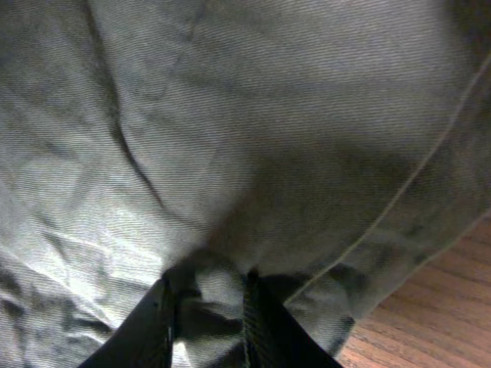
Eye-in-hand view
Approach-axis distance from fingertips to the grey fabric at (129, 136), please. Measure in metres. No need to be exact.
Approximately 0.02 metres.
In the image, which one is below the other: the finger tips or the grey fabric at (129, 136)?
The finger tips.
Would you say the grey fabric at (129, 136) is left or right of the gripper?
Left.
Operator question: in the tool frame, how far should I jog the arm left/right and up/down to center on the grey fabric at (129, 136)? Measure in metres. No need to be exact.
0.02 metres left and 0.04 metres up.
